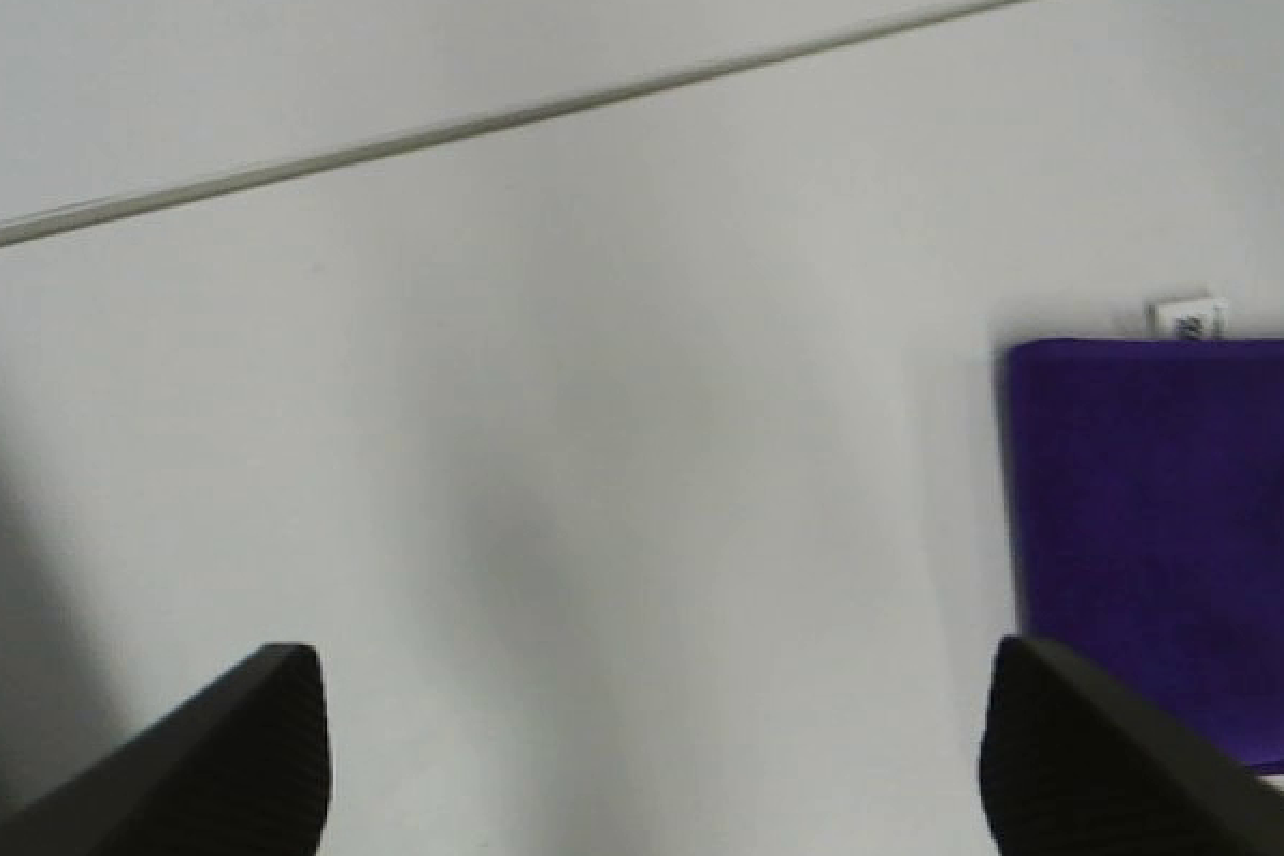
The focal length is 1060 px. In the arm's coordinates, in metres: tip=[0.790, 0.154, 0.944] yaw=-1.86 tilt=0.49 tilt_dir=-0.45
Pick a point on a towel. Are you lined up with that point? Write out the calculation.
Towel: at (1177, 530)
Going straight down, the gripper lands at: (577, 614)
Gap right in the image ≈ 0.201 m
Gap up in the image ≈ 0.032 m
Image right, in the arm's axes = (cos(yaw), sin(yaw)) = (cos(-1.86), sin(-1.86)) = (-0.285, -0.958)
Image up, in the arm's axes = (-sin(yaw), cos(yaw)) = (0.958, -0.285)
Move = gap right × image right + gap up × image up = 0.201 × (-0.285, -0.958) + 0.032 × (0.958, -0.285) = (-0.027, -0.202) m
New position = tip + move = (0.790, 0.154) + (-0.027, -0.202) = (0.763, -0.048) m
Length of the move = √((-0.027)² + (-0.202)²) = 0.204 m
Lined up (within 0.02 m)? 0.204 ≥ 0.02, so no
